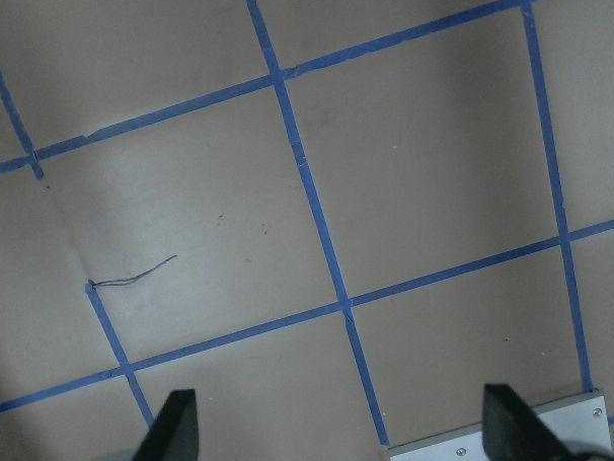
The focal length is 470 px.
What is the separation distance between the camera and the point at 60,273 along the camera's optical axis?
0.479 metres

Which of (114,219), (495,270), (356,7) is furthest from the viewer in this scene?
(495,270)

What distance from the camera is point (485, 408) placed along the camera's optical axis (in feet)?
0.471

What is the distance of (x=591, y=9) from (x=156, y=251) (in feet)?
1.564

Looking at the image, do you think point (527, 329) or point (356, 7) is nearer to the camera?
point (356, 7)

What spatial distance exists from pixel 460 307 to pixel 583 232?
14.8 cm

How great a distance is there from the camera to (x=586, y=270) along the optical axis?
0.505 m

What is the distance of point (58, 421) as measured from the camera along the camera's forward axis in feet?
1.717

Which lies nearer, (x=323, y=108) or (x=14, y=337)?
(x=323, y=108)

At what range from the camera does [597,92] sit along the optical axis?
1.499 feet

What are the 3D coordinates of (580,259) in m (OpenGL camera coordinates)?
(0.289, -0.031, -0.501)

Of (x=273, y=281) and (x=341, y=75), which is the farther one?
(x=273, y=281)

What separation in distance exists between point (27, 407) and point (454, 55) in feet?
1.900

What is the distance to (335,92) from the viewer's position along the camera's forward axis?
445 millimetres

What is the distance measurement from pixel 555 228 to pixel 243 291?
0.331m

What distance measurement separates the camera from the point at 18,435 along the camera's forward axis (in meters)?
0.526

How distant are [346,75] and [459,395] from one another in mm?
373

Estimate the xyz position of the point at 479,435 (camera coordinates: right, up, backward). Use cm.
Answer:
(19.8, -23.5, -54.3)

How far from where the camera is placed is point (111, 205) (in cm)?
46.3

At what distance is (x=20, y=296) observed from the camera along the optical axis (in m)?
0.483

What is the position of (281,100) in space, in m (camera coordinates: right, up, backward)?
(-0.024, 0.123, -0.445)

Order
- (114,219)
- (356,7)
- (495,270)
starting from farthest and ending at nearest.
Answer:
1. (495,270)
2. (114,219)
3. (356,7)

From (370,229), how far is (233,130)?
168 millimetres
